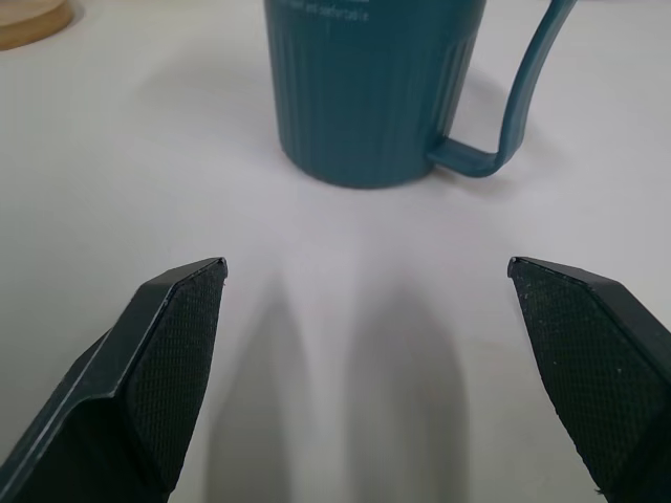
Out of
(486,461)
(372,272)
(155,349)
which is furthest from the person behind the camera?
(372,272)

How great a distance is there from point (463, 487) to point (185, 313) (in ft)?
0.25

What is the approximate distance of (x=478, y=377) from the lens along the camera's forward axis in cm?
11.3

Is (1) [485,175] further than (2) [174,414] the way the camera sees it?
Yes

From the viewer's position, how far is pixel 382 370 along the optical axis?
0.378 ft

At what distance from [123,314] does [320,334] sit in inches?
2.55

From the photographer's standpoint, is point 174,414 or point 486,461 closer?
point 174,414

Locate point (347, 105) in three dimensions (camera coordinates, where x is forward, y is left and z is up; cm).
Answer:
(14.0, -0.6, 4.9)

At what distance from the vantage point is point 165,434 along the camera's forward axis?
0.07 metres

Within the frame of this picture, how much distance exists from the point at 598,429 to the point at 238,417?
79 mm

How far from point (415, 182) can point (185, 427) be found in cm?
13.1

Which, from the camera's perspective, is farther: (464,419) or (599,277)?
(464,419)

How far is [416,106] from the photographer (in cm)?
14.2

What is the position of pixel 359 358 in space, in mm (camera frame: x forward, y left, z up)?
(118, -8, -31)

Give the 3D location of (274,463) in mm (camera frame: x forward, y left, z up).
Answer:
(99, 13, -51)

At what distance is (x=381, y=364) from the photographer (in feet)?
0.38

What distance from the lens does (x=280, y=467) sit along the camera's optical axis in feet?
0.32

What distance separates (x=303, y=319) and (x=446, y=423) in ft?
0.16

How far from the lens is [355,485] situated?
9.6 centimetres

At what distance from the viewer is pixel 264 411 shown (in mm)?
107

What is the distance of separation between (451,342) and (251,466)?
0.209 feet

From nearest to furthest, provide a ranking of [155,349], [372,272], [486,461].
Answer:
[155,349]
[486,461]
[372,272]

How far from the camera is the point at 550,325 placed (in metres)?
0.08
